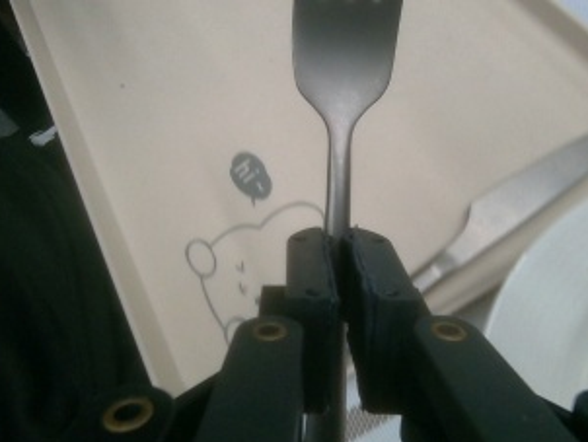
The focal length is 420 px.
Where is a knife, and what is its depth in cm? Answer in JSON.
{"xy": [528, 191], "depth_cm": 19.9}
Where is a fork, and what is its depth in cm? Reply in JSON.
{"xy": [345, 30], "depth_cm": 9.4}
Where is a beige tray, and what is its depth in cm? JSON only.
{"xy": [172, 94], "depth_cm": 26.1}
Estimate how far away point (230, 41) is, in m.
0.27
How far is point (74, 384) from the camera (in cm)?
23.1
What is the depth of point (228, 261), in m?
0.22
